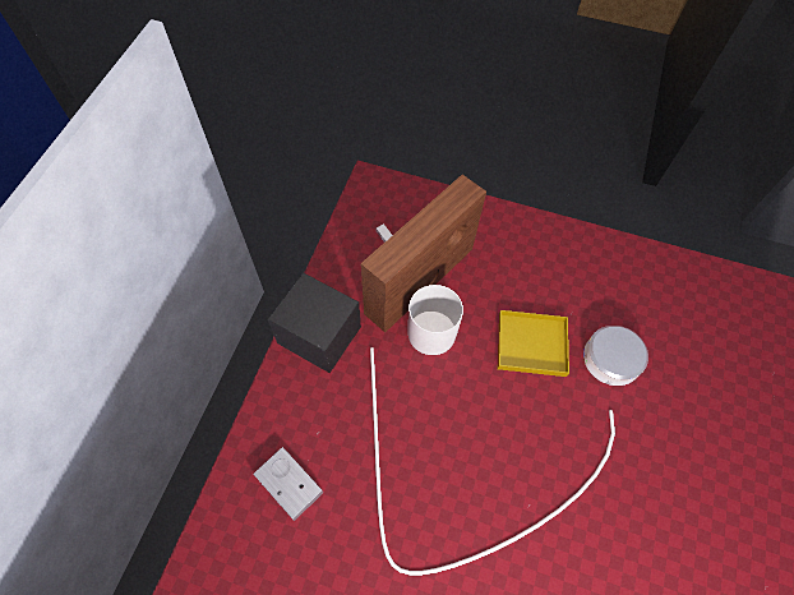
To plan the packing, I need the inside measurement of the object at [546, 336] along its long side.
98 millimetres
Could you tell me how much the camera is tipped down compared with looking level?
62 degrees
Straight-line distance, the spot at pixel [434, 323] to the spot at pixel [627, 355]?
282 millimetres
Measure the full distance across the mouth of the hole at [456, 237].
45 millimetres
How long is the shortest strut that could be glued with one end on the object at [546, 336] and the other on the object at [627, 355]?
24 millimetres
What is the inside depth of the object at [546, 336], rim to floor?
13 millimetres
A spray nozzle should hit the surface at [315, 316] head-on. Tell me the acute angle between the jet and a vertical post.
0 degrees
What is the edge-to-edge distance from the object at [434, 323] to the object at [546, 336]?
64 millimetres
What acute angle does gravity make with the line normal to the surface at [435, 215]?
0 degrees
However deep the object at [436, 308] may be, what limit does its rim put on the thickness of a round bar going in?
74 millimetres
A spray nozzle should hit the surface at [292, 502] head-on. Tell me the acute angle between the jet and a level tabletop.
90 degrees
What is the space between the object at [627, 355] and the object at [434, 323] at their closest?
191 millimetres
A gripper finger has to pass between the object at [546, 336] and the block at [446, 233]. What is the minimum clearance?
106 millimetres
